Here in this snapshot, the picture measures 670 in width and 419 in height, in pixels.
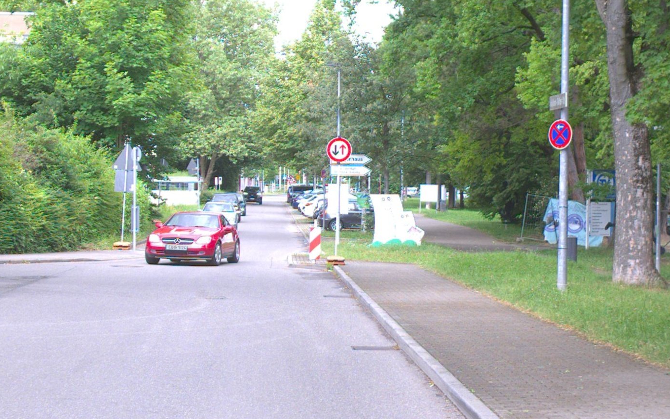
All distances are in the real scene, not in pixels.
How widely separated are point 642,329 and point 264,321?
6.49 m

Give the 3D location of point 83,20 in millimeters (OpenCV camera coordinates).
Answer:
(-9489, -7079, 62275)

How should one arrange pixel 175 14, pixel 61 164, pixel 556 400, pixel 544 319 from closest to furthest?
pixel 556 400 → pixel 544 319 → pixel 61 164 → pixel 175 14

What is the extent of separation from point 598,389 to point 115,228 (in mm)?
36156

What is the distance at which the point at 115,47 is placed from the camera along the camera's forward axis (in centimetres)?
6028

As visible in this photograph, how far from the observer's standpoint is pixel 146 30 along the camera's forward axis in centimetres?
6065

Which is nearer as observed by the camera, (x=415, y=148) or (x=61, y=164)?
(x=61, y=164)

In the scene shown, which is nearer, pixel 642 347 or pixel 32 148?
pixel 642 347

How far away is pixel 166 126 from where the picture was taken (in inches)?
2391

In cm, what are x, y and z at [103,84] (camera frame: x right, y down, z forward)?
(-845, -456, 6023)

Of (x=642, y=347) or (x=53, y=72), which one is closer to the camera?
(x=642, y=347)

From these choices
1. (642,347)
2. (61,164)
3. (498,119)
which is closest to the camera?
(642,347)

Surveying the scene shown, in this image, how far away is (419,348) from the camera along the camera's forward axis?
56.3 ft

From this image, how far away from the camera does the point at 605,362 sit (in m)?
15.1

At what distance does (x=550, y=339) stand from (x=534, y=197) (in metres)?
60.2

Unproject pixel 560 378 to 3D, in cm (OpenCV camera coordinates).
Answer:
(189, 141, 1385)

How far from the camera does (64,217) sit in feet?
138

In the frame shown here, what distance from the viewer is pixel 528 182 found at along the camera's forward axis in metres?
76.7

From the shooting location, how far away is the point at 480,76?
196 ft

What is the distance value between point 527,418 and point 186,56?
52.7 m

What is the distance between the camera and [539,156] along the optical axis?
7693 cm

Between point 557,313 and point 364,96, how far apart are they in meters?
34.6

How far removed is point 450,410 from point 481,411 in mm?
936
